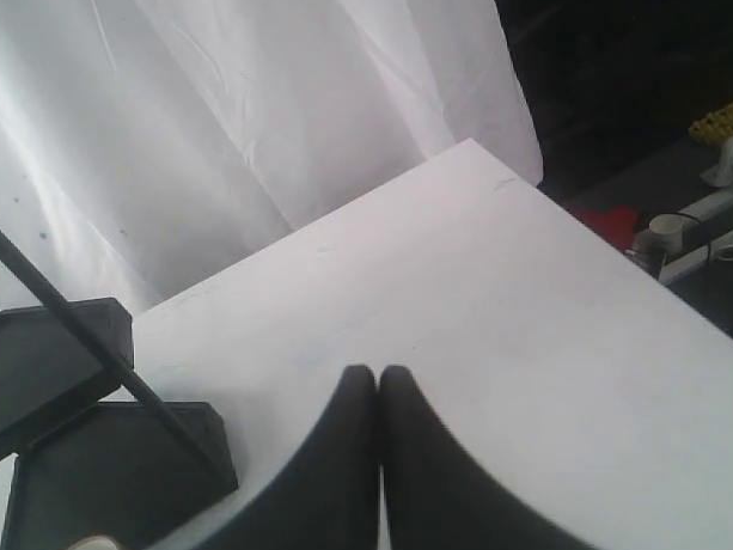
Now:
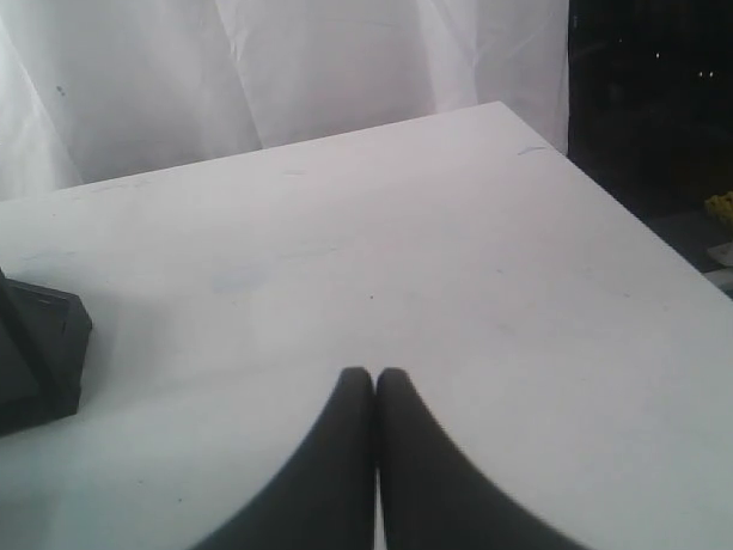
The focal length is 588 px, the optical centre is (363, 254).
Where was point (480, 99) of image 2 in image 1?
[454, 136]
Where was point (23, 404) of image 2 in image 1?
[202, 492]
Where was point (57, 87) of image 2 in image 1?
[123, 232]
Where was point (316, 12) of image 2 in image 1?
[304, 114]
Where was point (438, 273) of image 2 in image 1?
[458, 313]
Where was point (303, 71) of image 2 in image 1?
[306, 159]
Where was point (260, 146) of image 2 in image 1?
[288, 227]
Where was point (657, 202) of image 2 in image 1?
[643, 138]
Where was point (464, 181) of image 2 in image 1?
[459, 223]
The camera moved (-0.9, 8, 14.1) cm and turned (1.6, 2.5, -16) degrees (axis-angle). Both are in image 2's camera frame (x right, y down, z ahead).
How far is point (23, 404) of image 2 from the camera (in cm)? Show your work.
Same point in image 1: (202, 492)
Lens distortion: small
Without the rotation = (202, 492) rotated by (-1.6, -2.5, 16) degrees = (109, 456)
Disparity in x = 109 − 23 = 86 px
Pixels from centre = 109 − 363 = -254 px
Depth = (focal length × move right − pixels from centre × move ahead) ÷ disparity = (588 × (-0.9) − (-254) × 14.1) ÷ 86 = (-529.2 − (-3581.4)) ÷ 86 = 3052.2 ÷ 86 = 35.5 cm
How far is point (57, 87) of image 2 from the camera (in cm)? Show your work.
Same point in image 1: (123, 232)
Lens distortion: small
Without the rotation = (123, 232) rotated by (-1.6, -2.5, 16) degrees = (107, 178)
Disparity in y = 178 − 87 = 91 px
Pixels from centre = 178 − 254 = -76 px
Depth = (focal length × move down − pixels from centre × move ahead) ÷ disparity = (588 × 8 − (-76) × 14.1) ÷ 91 = (4704 − (-1071.6)) ÷ 91 = 5775.6 ÷ 91 = 63.5 cm
